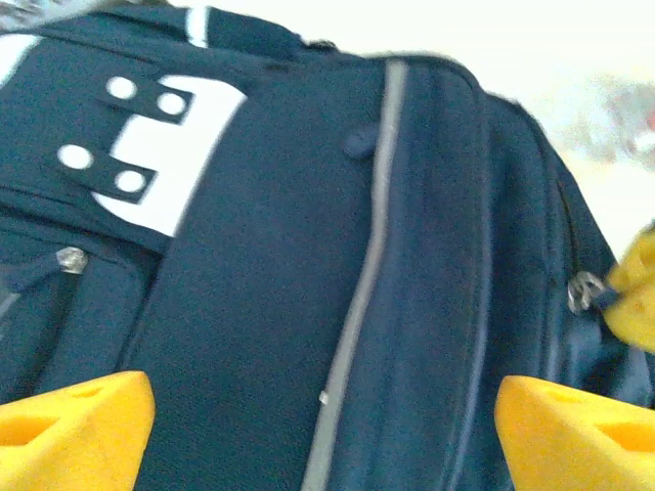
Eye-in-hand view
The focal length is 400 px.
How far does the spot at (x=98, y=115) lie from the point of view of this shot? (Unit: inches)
Around 9.9 in
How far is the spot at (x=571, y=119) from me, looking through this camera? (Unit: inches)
Around 12.9 in
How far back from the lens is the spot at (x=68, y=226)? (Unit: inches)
Around 9.0 in
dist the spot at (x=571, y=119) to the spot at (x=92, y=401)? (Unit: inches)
Around 14.9 in
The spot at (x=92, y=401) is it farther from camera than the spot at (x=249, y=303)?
No
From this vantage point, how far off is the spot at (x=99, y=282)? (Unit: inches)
Around 8.3 in
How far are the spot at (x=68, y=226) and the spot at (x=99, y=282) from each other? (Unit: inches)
Around 1.8 in
